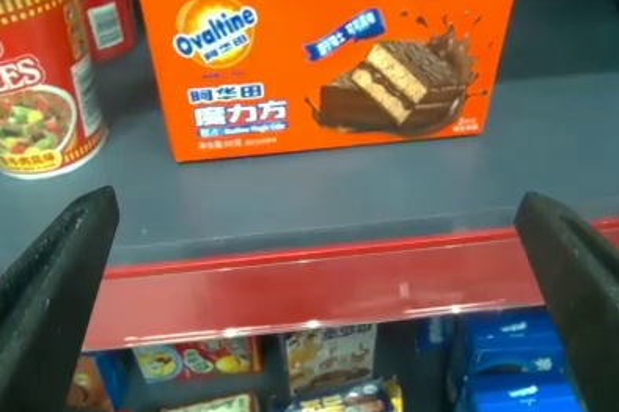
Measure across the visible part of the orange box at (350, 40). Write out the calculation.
True size: about 17.2 cm
Edges: (153, 57), (507, 28)
Size in the image = sqrt((507 - 153)^2 + (57 - 28)^2) = 355 px
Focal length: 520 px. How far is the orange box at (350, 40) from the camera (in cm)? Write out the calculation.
Distance from the camera = focal length * true size / size in the image = 520 * 17.2 / 355 = 25.2 cm
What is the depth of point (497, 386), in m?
0.495
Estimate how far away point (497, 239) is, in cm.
24.4
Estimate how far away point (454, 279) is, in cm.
25.0
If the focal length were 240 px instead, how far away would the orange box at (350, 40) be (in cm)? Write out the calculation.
Distance from the camera = focal length * true size / size in the image = 240 * 17.2 / 355 = 11.6 cm
